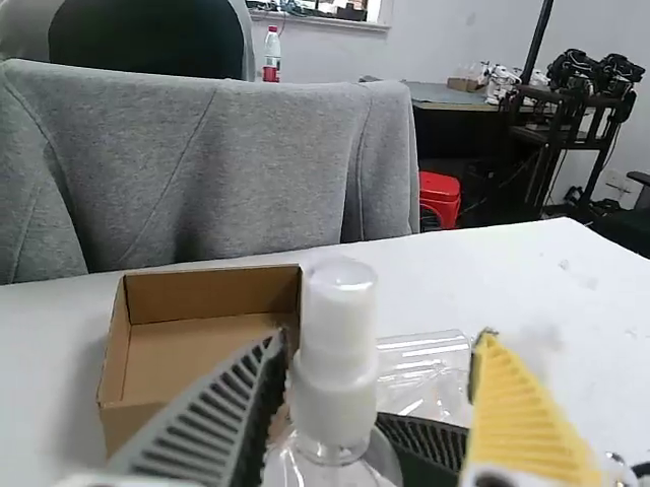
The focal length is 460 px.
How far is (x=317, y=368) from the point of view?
12.4 cm

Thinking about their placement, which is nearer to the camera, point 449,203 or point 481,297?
point 481,297

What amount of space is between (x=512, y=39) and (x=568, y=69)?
3.748 feet

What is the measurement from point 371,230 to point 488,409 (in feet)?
2.113

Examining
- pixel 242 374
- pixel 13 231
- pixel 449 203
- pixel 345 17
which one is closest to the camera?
pixel 242 374

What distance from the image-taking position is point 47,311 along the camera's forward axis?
0.469m

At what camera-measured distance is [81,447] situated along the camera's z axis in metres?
0.331

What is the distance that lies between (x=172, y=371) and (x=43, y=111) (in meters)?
0.303

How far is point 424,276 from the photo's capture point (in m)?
0.601

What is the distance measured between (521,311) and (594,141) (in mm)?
1928

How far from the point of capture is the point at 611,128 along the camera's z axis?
2.087 metres

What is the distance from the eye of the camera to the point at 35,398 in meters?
0.369

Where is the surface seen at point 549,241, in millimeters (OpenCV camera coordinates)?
(343, -7, 708)

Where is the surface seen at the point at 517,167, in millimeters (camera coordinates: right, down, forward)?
(955, -393, 2305)

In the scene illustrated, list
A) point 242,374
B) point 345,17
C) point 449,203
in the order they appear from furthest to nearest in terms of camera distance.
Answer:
point 345,17, point 449,203, point 242,374

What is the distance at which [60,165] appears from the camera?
51.7 centimetres

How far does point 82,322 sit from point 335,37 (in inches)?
112.14

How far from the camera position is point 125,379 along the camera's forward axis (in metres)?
0.404

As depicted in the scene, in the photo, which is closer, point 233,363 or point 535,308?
point 233,363

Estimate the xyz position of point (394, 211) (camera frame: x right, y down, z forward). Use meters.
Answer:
(0.106, -0.054, 0.718)

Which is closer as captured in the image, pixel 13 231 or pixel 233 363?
pixel 233 363

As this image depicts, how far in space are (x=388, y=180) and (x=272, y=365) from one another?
609 millimetres

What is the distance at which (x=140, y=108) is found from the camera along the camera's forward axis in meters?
0.506
